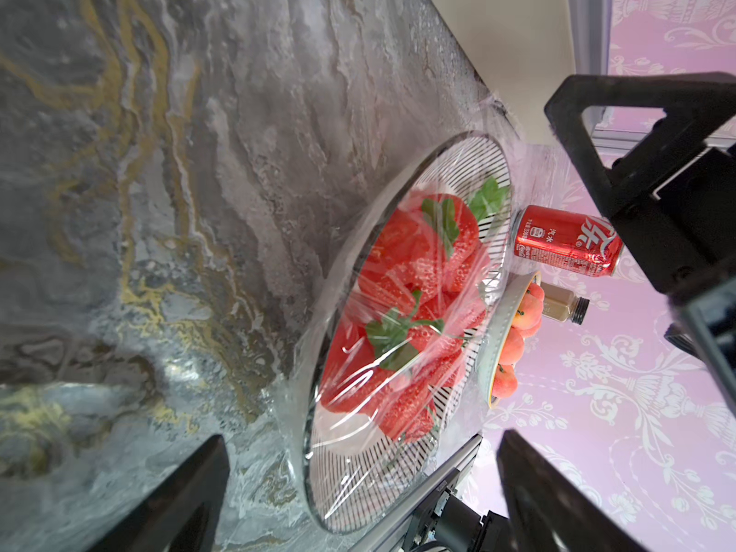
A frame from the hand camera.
1. Which is nearest the camera out of pixel x=105, y=519 and pixel x=441, y=36?
A: pixel x=105, y=519 B: pixel x=441, y=36
A: pixel x=105, y=519
2. depth from camera for pixel x=448, y=246
A: 27 cm B: 102 cm C: 14 cm D: 53 cm
C: 14 cm
3. Pixel x=181, y=173 to pixel x=666, y=353, how far?
A: 849 cm B: 88 cm C: 187 cm D: 398 cm
B: 88 cm
4. Between pixel x=105, y=519 and pixel x=575, y=364, how far is it?
A: 83 cm B: 49 cm
A: 83 cm
5. Pixel x=666, y=353 is how far from the camera?
A: 64 cm B: 132 cm
A: 64 cm
6. Work out how far pixel x=181, y=173 is from the camera's viewpoint.
A: 5 cm B: 1 cm C: 3 cm D: 8 cm
D: 8 cm
